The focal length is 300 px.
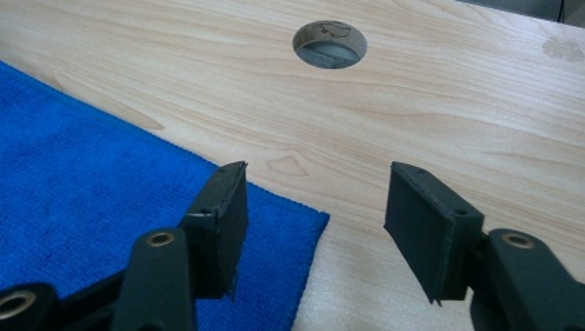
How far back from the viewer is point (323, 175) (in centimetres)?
15.2

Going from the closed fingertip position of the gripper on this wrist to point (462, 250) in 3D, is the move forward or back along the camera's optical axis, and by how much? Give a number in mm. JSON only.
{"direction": "back", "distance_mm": 42}

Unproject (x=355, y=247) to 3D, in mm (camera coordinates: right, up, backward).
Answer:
(29, -36, -134)

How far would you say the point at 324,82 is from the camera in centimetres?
18.4

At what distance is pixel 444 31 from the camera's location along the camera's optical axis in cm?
20.9

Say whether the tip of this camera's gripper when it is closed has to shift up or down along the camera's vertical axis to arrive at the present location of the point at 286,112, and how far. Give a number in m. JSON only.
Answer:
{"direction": "up", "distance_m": 0.039}

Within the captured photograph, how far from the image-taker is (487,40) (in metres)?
0.205

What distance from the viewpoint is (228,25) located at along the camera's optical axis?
21.2 centimetres

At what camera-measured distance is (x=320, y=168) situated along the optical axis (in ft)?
0.504

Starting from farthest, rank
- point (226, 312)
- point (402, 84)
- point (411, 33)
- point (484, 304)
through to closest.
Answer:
point (411, 33) → point (402, 84) → point (226, 312) → point (484, 304)

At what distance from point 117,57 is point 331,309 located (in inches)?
7.80

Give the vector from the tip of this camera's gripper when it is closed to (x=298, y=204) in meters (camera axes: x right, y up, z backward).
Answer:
(-0.005, -0.010, -0.030)

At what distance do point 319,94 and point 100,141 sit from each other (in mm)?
125

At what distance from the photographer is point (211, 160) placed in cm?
15.6

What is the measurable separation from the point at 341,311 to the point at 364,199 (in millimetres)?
52

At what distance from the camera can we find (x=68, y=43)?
20.1cm

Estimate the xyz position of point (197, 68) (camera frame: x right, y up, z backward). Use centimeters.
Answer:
(-5.9, 6.2, -19.0)

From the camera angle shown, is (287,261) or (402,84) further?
(402,84)

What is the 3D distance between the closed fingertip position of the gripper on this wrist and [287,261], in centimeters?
3.8

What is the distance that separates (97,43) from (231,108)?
112 mm

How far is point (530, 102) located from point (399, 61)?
0.080 m

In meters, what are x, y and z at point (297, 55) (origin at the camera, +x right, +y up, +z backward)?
(0.004, 0.072, -0.196)

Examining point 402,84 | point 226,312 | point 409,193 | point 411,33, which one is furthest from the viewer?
point 411,33

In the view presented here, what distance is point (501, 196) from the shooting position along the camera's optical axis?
146mm

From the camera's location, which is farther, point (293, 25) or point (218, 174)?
point (293, 25)

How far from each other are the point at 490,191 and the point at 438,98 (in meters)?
0.062

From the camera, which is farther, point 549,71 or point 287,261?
point 549,71
